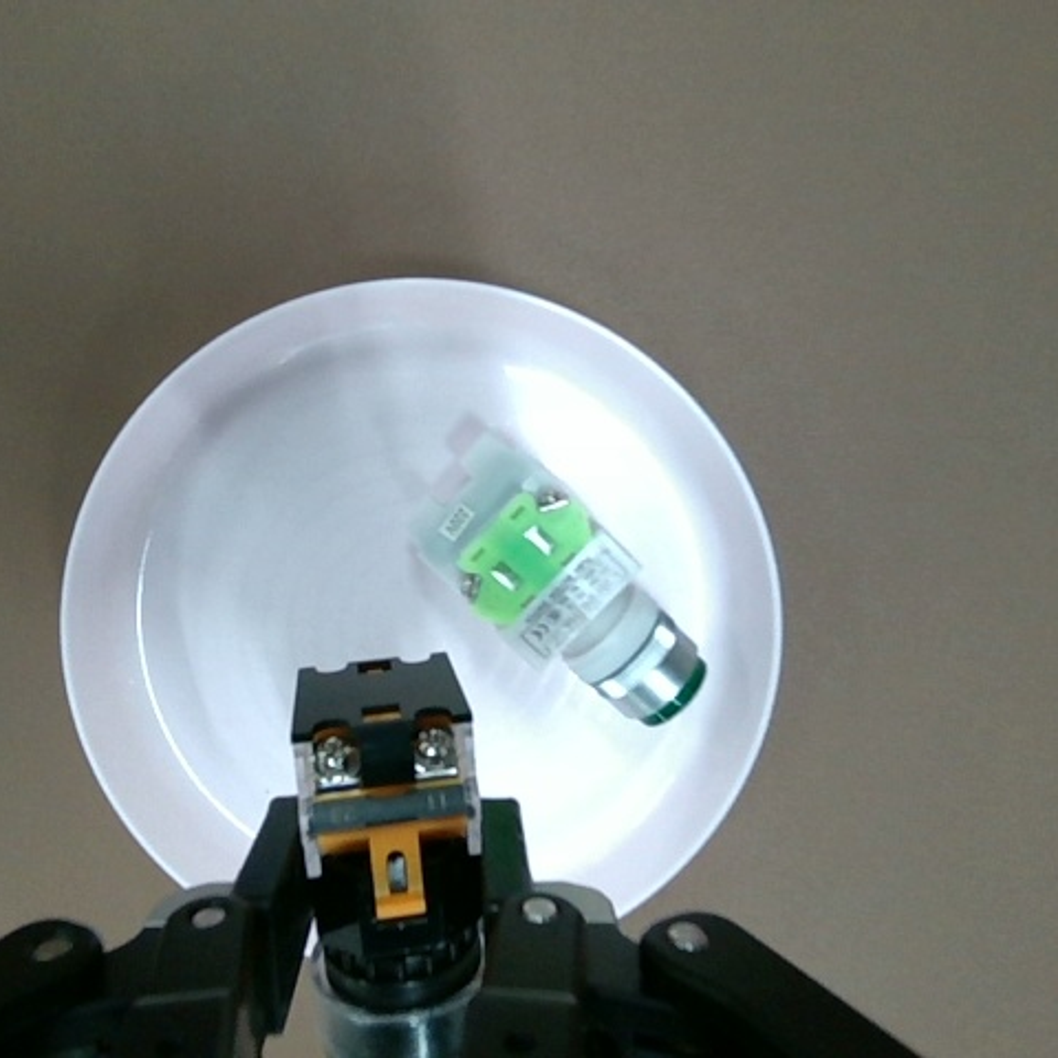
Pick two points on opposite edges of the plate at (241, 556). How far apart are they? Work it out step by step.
True size ≈ 18.2 cm
Edge pixels: (66, 567), (779, 610)
Apparent size = sqrt((779 - 66)^2 + (610 - 567)^2) = 714 px
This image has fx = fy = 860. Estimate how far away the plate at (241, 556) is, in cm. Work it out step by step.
Depth = focal length * true size / apparent size = 860 * 18.2 / 714 = 21.9 cm
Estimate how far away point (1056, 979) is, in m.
0.26
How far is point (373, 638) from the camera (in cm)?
23.3
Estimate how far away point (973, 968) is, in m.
0.26
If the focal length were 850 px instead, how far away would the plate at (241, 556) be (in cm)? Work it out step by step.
Depth = focal length * true size / apparent size = 850 * 18.2 / 714 = 21.7 cm
